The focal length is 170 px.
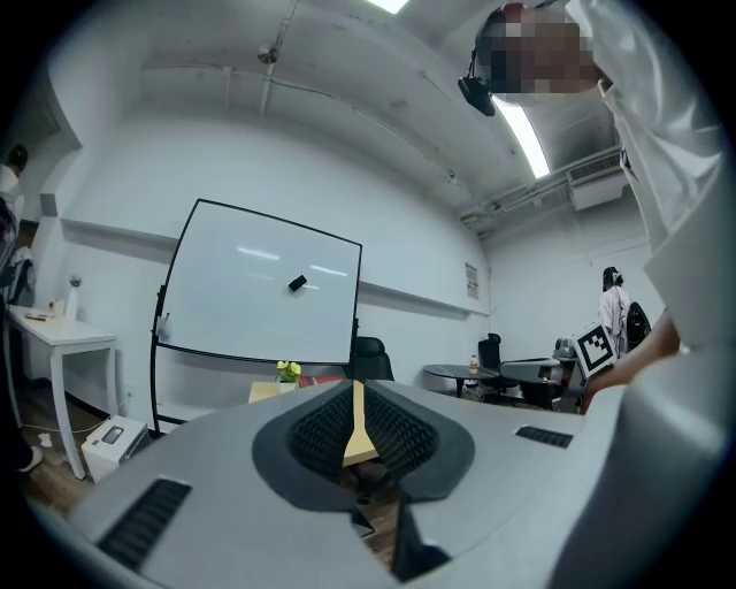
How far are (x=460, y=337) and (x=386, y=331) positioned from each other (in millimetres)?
1389

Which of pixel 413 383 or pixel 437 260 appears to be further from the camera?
pixel 437 260

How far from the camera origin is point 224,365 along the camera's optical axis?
3.180 feet

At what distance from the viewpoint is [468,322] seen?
2539 mm

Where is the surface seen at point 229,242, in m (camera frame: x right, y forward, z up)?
(-0.819, 0.864, 0.320)

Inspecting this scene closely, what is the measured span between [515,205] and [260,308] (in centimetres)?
357.6

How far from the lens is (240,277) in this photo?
0.88 metres

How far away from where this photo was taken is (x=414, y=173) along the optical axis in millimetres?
2078

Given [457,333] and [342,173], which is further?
[457,333]

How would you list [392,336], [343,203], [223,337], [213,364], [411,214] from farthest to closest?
[411,214] → [392,336] → [343,203] → [213,364] → [223,337]

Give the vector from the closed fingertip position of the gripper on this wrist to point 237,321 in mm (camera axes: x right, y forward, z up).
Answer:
(-728, 733, -95)

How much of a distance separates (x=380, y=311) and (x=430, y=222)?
4.885 feet

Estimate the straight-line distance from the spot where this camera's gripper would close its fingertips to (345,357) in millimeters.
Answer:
1115

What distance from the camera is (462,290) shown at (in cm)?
238.3

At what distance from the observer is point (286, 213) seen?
4.076 feet

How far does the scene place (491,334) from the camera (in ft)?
8.24

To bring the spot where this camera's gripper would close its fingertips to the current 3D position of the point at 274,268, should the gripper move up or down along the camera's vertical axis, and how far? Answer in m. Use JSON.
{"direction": "up", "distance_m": 0.217}

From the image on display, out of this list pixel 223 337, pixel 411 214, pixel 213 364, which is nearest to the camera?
pixel 223 337

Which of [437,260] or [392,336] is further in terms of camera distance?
[437,260]

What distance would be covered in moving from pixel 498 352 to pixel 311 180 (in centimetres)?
362.8

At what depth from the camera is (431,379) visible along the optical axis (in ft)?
6.44

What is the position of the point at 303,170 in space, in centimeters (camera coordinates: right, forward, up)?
(-58.2, 136.1, 115.8)

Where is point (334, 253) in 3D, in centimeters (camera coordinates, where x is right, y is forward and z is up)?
(-22.8, 122.0, 30.0)

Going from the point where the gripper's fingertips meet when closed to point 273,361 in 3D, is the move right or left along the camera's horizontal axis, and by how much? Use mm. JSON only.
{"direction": "left", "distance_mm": 549}

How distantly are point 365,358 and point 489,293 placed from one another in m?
2.84

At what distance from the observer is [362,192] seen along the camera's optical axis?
1.68 metres

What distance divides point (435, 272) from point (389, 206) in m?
0.97
